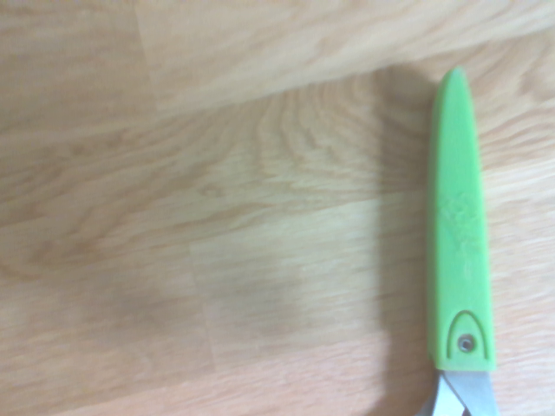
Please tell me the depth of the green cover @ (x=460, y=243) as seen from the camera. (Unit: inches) 7.1 inches
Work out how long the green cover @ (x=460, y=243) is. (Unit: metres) 0.104 metres
